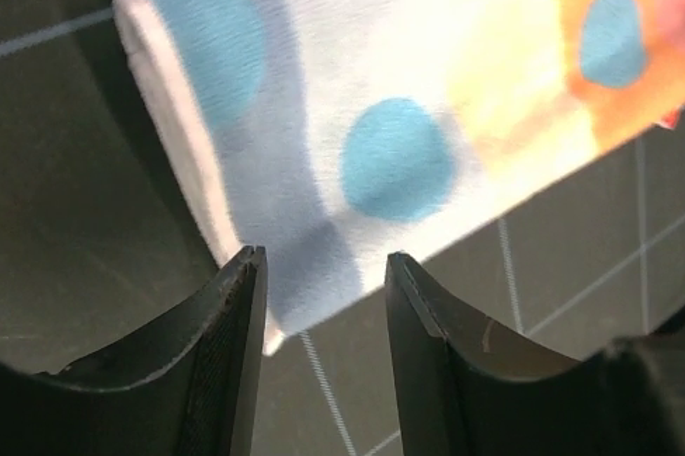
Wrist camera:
remaining fingertip advance to the towel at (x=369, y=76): 6 cm.
